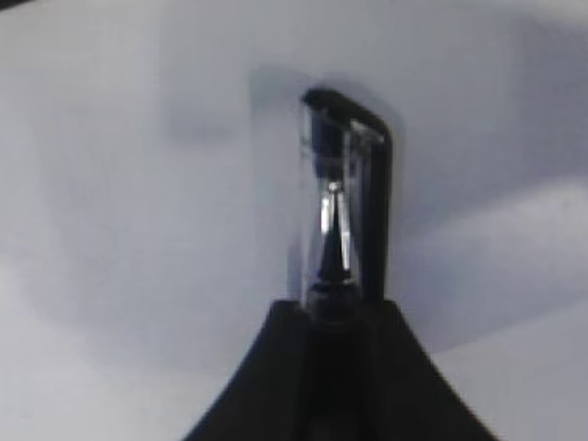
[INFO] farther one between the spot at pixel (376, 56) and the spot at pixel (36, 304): The spot at pixel (36, 304)
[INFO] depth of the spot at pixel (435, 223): 4.7 in
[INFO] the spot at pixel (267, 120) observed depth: 4.5 in
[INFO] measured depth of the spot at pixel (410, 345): 4.0 in
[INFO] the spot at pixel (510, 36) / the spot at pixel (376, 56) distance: 0.8 in
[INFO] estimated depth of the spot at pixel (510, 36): 4.2 in
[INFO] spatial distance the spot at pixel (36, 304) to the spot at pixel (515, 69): 3.4 in
